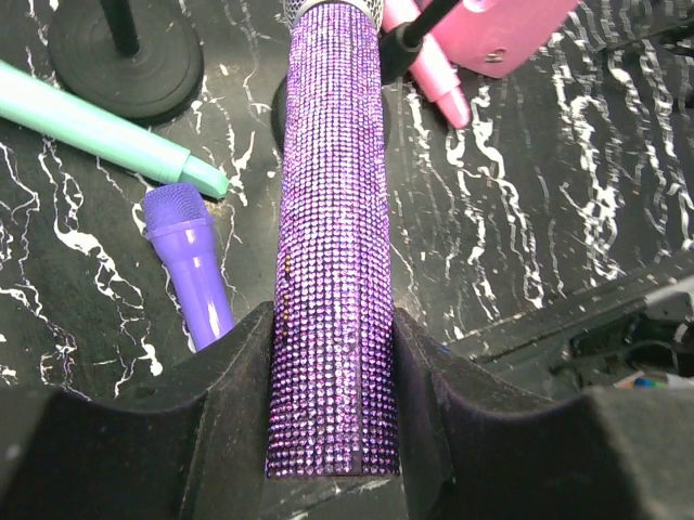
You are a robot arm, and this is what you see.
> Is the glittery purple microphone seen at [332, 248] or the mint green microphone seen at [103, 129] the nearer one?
The closer one is the glittery purple microphone.
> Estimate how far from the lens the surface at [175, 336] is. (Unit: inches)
Looks like 13.4 inches.
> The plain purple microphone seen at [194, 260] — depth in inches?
The depth is 12.2 inches.
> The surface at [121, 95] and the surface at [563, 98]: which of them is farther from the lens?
The surface at [563, 98] is the more distant one.
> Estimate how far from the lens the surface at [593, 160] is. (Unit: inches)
Depth: 19.3 inches.
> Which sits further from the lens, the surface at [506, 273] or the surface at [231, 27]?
I'd go with the surface at [506, 273].
